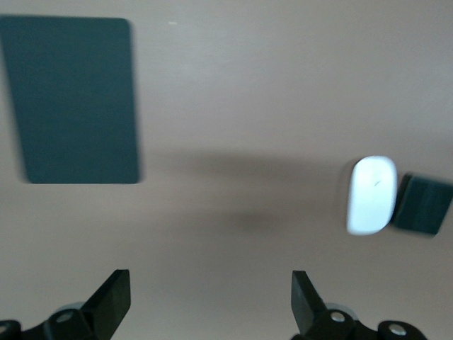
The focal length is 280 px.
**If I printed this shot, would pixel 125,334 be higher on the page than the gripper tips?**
No.

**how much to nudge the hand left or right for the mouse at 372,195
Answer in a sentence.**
I need to move sideways to line up with the mouse at 372,195, and the move is 21.1cm right.

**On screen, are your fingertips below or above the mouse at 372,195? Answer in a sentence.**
In the picture, the fingertips are below the mouse at 372,195.

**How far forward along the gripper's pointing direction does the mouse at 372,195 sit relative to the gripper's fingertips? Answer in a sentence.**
In the gripper's forward direction, the gap from the tips to the mouse at 372,195 measures 21.9cm.

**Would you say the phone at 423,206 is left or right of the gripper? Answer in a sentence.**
To line up with the phone at 423,206, the gripper must shift right.

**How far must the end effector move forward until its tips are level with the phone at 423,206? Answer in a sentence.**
The along-axis distance from the fingertips to the phone at 423,206 works out to 23.2cm.

